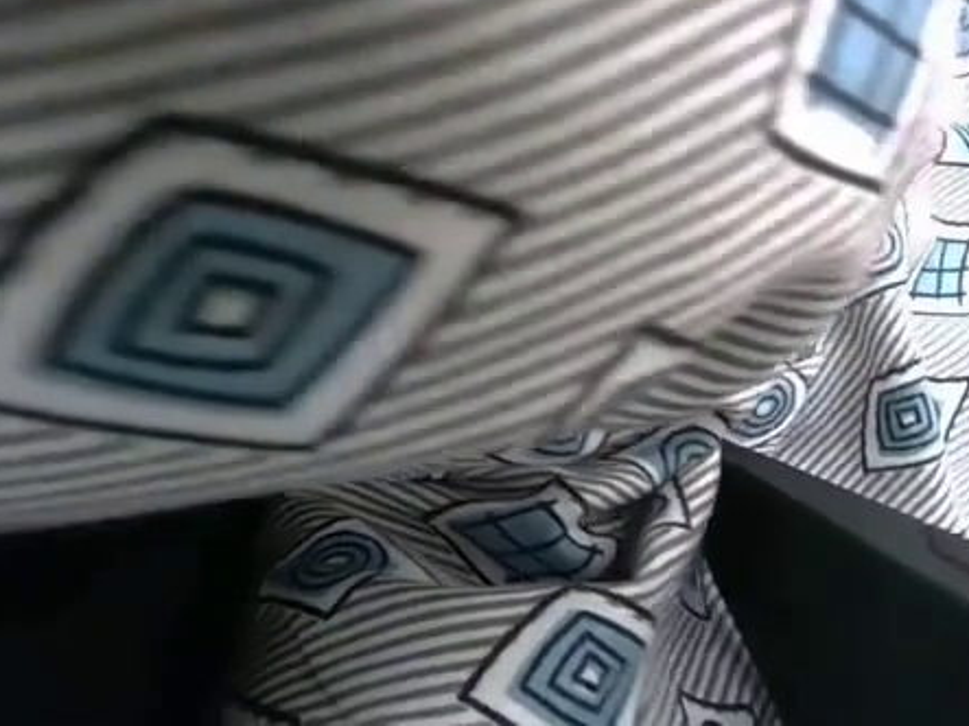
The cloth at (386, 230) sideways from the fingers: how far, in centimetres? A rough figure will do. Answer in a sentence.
In the left-right direction, the cloth at (386, 230) is displaced from the claw by 1cm left.

